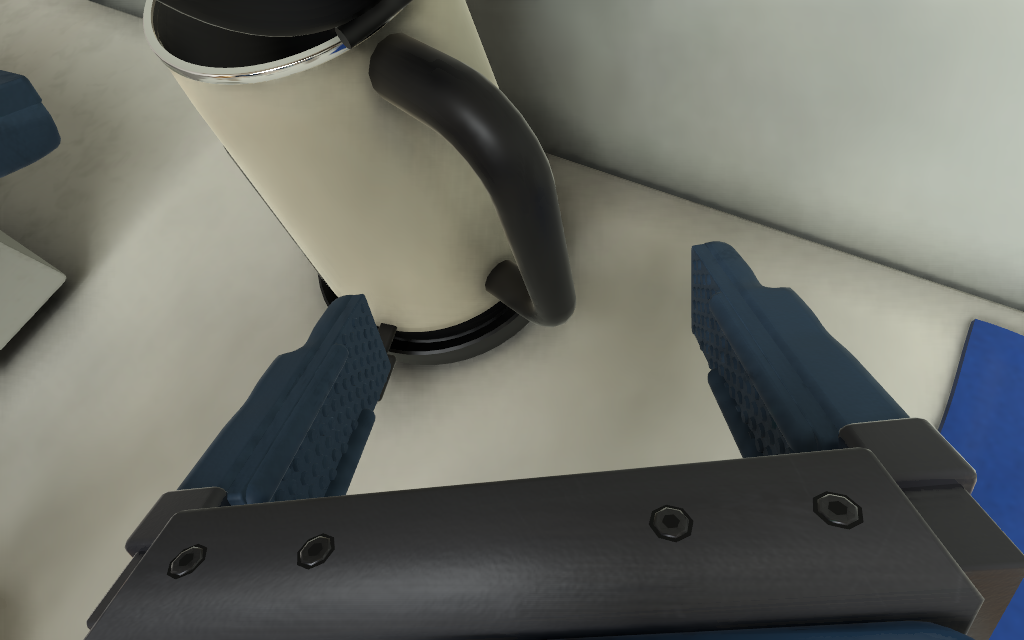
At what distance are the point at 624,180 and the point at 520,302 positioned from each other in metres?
0.163

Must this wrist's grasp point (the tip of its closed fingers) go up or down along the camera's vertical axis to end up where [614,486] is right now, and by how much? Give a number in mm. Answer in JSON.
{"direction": "down", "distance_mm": 24}

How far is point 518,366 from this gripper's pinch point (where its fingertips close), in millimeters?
188

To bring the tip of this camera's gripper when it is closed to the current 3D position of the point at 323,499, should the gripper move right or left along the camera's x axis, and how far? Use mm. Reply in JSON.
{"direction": "left", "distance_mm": 31}

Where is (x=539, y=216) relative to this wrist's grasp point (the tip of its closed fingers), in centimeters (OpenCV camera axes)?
(0.5, -3.4, 2.8)

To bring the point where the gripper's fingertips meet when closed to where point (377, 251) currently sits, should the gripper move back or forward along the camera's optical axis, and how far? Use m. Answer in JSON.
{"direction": "forward", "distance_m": 0.100}

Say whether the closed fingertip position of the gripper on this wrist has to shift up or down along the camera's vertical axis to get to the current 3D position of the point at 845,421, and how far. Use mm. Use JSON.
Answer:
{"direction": "down", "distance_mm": 18}

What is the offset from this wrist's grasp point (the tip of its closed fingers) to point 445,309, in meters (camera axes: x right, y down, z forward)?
(-0.045, -0.003, 0.151)

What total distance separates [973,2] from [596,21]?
0.166 metres

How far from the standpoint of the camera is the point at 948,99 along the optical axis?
0.746 ft

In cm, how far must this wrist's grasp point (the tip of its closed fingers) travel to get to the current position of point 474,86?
7.3

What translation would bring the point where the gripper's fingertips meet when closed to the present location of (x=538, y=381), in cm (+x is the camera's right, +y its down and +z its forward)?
(1.2, 4.3, 17.8)

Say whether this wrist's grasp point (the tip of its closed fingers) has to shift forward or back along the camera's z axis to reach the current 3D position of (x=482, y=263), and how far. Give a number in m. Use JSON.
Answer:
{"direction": "forward", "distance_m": 0.135}

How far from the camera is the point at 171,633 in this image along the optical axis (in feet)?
0.188

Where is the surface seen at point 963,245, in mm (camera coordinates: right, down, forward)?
(255, -42, 287)

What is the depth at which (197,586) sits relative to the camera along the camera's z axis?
0.062 metres

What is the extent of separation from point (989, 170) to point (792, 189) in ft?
0.299

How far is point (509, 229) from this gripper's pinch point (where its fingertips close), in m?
0.049

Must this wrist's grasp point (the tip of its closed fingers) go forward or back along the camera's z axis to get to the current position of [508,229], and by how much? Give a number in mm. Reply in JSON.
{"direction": "forward", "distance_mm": 37}

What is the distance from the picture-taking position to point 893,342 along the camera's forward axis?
11.96 inches
